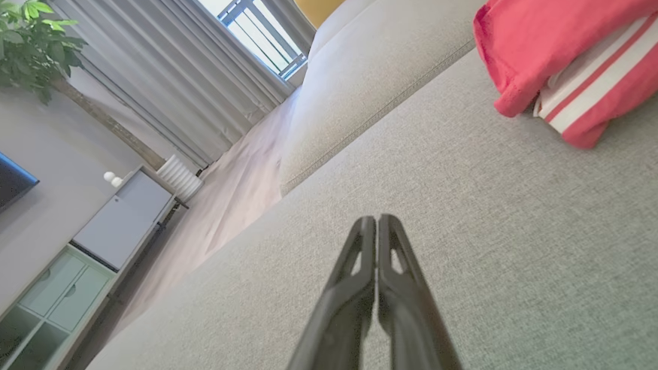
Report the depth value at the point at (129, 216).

273 cm.

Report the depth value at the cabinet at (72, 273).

219 cm.

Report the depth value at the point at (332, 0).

263 cm.

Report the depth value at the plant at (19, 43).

285 cm.

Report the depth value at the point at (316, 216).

35 cm.

